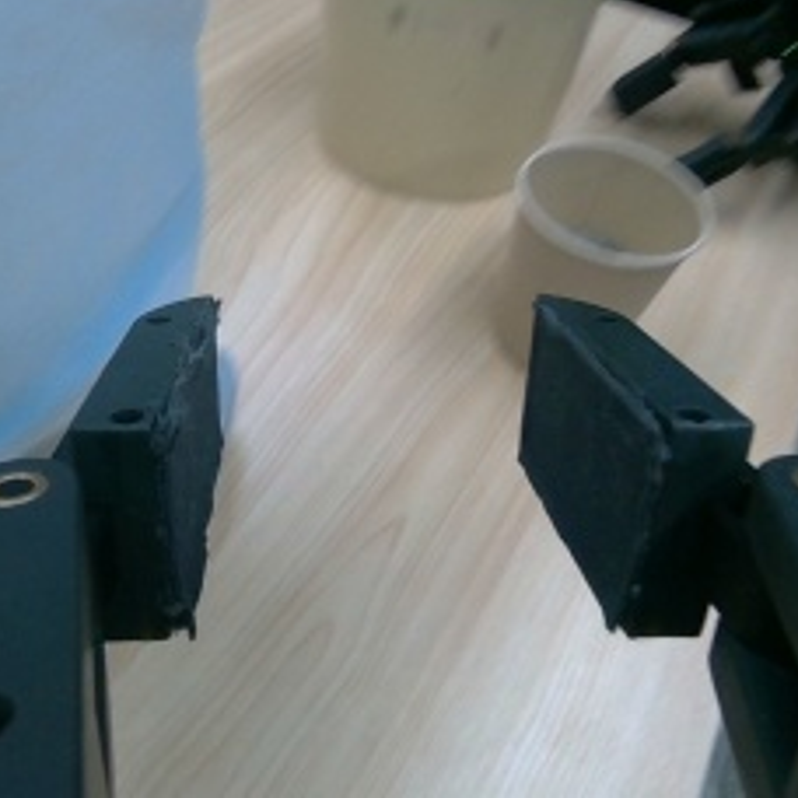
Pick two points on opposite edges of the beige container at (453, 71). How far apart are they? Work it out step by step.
True span ≈ 11.9 cm
Opposite edges: (327, 78), (568, 78)
Span in pixels = 568 - 327 = 241 px
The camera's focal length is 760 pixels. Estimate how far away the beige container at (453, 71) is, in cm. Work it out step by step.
Depth = focal length × true span / span in pixels = 760 × 11.9 / 241 = 37.5 cm
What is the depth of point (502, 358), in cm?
34.9
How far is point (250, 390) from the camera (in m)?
0.327
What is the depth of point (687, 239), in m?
0.295
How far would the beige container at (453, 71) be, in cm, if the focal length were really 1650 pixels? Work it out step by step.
Depth = focal length × true span / span in pixels = 1650 × 11.9 / 241 = 81.5 cm
